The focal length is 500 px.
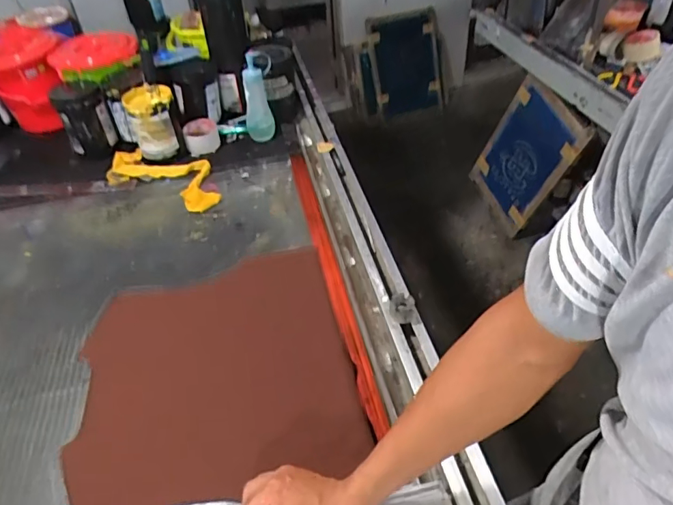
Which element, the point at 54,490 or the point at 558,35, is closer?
the point at 54,490

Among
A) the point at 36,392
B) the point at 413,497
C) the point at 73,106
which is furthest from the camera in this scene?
the point at 73,106

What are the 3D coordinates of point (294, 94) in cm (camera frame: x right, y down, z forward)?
(-10.1, -38.0, 120.6)

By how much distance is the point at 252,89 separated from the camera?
1104 mm

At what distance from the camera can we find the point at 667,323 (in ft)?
0.841

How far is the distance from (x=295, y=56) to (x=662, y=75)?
3.354ft

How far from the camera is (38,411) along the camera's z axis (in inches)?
27.23

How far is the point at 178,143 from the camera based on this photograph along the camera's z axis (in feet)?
3.517

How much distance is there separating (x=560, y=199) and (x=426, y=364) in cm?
134.8

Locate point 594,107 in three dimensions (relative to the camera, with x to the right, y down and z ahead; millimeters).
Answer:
(614, -346, 1194)

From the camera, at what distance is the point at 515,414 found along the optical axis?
0.463 m

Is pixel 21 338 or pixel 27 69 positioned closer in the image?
pixel 21 338

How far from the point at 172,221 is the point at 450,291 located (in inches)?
47.22

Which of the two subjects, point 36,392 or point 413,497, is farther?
point 36,392

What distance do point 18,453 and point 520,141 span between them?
5.548ft

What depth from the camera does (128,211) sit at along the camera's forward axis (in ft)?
3.243

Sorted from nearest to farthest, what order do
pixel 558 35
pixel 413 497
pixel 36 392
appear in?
pixel 413 497 < pixel 36 392 < pixel 558 35

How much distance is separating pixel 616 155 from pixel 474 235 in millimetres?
1670

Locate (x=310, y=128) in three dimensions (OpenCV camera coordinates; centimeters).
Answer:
(-6.0, -29.1, 117.7)

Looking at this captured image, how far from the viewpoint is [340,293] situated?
43.89 inches

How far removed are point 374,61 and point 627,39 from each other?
1.370 meters

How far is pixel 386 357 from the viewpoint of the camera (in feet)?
2.369

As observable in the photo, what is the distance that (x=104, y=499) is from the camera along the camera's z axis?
612 millimetres
